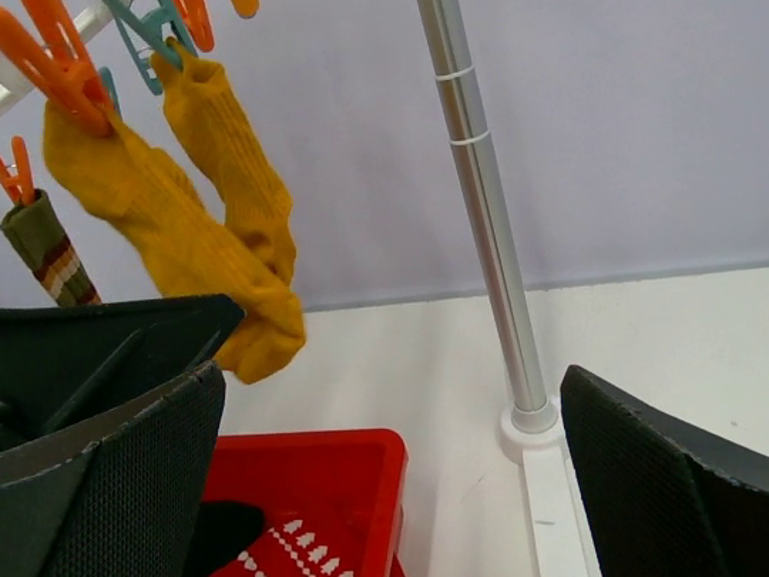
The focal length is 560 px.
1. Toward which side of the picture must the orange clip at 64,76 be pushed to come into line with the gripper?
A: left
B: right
B
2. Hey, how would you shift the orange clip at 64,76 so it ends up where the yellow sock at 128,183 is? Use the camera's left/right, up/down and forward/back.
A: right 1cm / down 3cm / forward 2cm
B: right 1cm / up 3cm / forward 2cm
A
